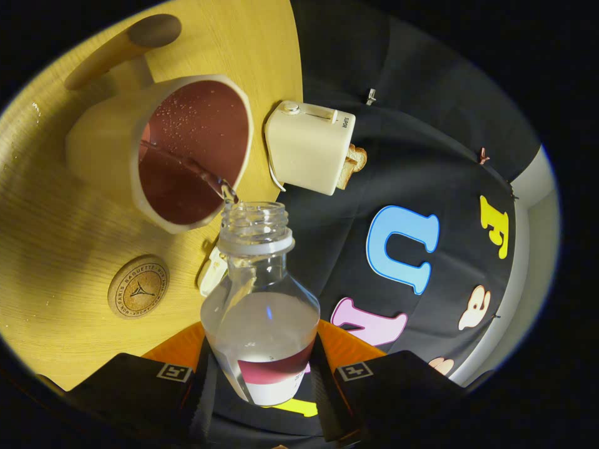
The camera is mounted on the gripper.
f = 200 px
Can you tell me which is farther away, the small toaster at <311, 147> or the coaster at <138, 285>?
Probably the small toaster.
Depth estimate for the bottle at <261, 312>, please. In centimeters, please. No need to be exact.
Estimated at 8 centimeters.
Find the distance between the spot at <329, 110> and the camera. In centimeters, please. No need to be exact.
Around 32 centimeters.
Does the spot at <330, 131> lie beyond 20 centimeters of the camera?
yes
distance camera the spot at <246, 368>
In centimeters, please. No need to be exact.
Its depth is about 8 centimeters.
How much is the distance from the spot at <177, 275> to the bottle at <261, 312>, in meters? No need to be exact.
0.21 meters
